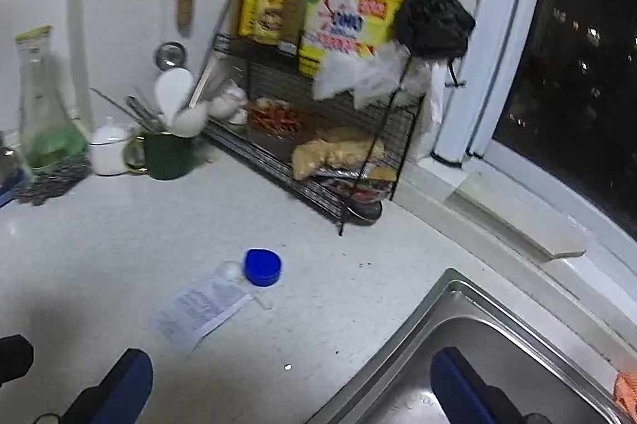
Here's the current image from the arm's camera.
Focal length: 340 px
- Find the true width of the blue cap. Roughly is fine. Reply in plain English.
- The span of the blue cap from edge to edge is 0.04 m.
- Of the blue cap and the dark green mug, which lies nearer to the camera? Reply in plain English.
- Of the blue cap and the dark green mug, the one in front from the camera's view is the blue cap.
- In three-dimensional space, how far apart are the blue cap at [260, 263] and the dark green mug at [164, 157]? Roughly is fine. Reply in plain English.
- Measured in 3D, the distance from the blue cap at [260, 263] to the dark green mug at [164, 157] is 0.24 m.
